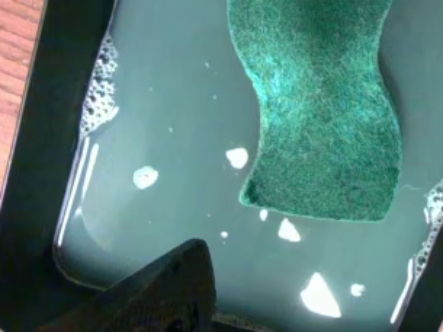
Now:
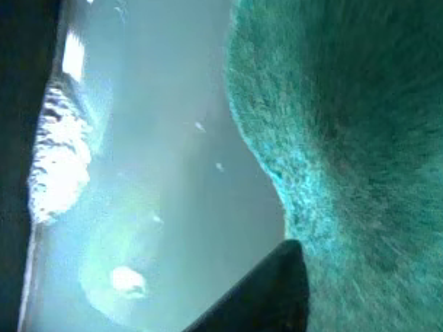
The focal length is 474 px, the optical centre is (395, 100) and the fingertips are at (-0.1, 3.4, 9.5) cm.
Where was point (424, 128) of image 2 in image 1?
[341, 32]
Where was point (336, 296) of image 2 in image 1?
[295, 147]
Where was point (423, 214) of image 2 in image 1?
[344, 88]
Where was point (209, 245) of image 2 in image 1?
[205, 143]
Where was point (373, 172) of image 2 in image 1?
[314, 57]
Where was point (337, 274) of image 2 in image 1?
[296, 132]
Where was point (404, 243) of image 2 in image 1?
[335, 105]
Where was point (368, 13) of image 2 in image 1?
out of view
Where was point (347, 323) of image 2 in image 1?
[303, 163]
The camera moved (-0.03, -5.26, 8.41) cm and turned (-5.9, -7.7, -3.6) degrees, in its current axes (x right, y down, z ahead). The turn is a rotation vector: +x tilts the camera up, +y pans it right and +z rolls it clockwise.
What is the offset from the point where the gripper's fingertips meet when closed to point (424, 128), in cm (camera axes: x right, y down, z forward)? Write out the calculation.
In image 1: (341, 32)
Lens distortion: small
Corrected for the turn = (341, 32) rotated by (5.9, 7.7, 3.6) degrees = (410, -20)
Disparity in y = -20 - 128 = -148 px
Pixels from centre = -20 - 100 = -120 px
Depth = (focal length * move down - pixels from centre * move ahead) / disparity = (474 * (-5.26) - (-120) * 8.41) / (-148) = (-2493.24 - (-1009.2)) / (-148) = -1484.04 / (-148) = 10.0 cm
Right of the camera = (x - centre x) * depth / focal length = (424 - 395) * 10.0 / 474 = 0.6 cm
Down from the camera = (y - centre y) * depth / focal length = (128 - 100) * 10.0 / 474 = 0.6 cm
Offset = (right, down, depth) - fingertips = (0.6, 0.6, 10.0) - (-0.1, 3.4, 9.5) = (0.7, -2.8, 0.5) cm
Would closing now pinch that exact spot? no
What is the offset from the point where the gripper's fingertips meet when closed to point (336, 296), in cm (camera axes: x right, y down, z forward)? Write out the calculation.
In image 1: (295, 147)
Lens distortion: small
Corrected for the turn = (295, 147) rotated by (5.9, 7.7, 3.6) degrees = (359, 93)
Disparity in y = 93 - 296 = -203 px
Pixels from centre = 93 - 100 = -7 px
Depth = (focal length * move down - pixels from centre * move ahead) / disparity = (474 * (-5.26) - (-7) * 8.41) / (-203) = (-2493.24 - (-58.87)) / (-203) = -2434.37 / (-203) = 12.0 cm
Right of the camera = (x - centre x) * depth / focal length = (336 - 395) * 12.0 / 474 = -1.5 cm
Down from the camera = (y - centre y) * depth / focal length = (296 - 100) * 12.0 / 474 = 5.0 cm
Offset = (right, down, depth) - fingertips = (-1.5, 5.0, 12.0) - (-0.1, 3.4, 9.5) = (-1.4, 1.6, 2.5) cm
Would closing now pinch that exact spot? no
